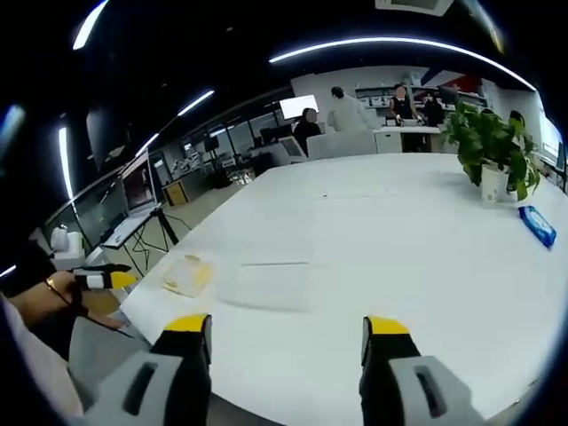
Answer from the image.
<question>Camera distance of the spot at pixel [373, 93]? No need to be exact.</question>
<answer>281 cm</answer>
<question>What is the depth value of the spot at pixel [429, 229]? No need to be exact.</question>
<answer>32 cm</answer>
<question>Q: distance between the spot at pixel [429, 229] and the spot at pixel [370, 256]? No need to be exact.</question>
<answer>16 cm</answer>
<question>The spot at pixel [370, 256]: more than 22 cm from the lens or not? (Y/N)</question>
<answer>Y</answer>
